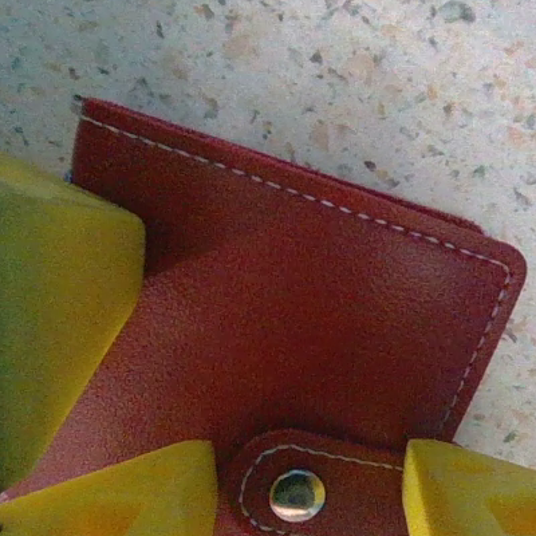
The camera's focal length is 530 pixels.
How far is the card holder at (314, 300) from the end effector fingertips? In cm, please. A rough figure will do. Answer: around 3 cm
